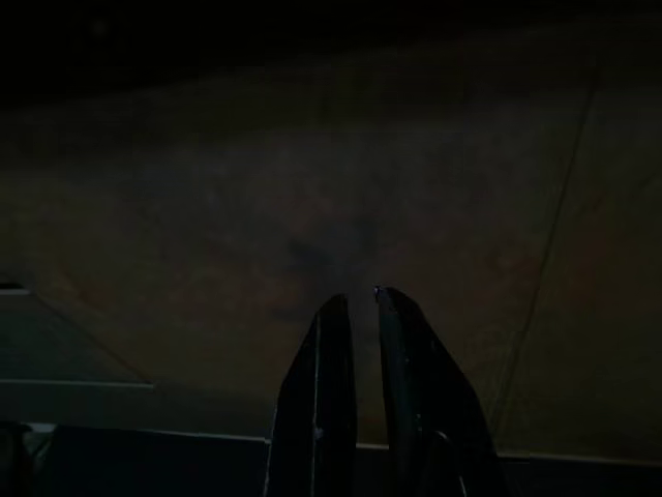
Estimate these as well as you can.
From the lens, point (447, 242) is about 0.282 m away.
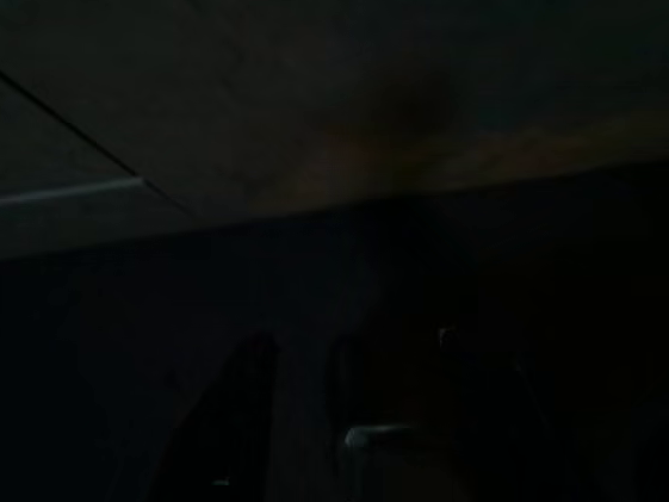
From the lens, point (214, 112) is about 0.232 m away.
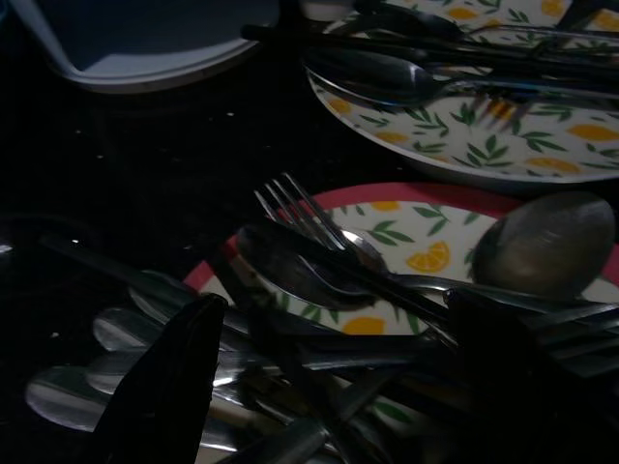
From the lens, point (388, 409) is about 0.129 m away.
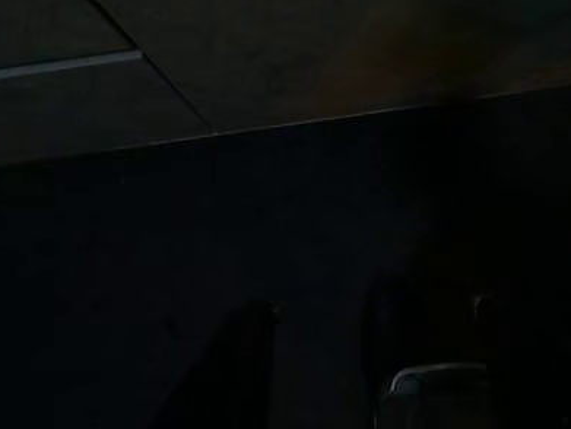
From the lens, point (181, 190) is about 0.669 m away.
